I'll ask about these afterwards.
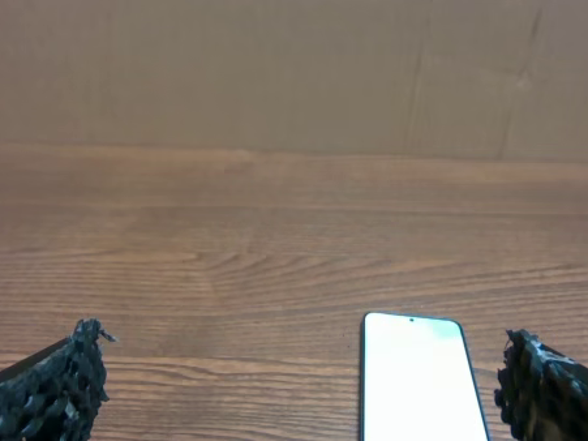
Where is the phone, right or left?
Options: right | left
right
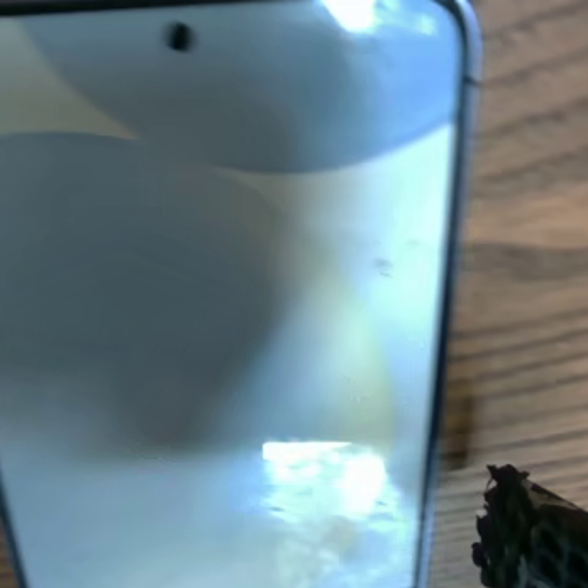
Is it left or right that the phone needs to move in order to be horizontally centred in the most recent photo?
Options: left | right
right
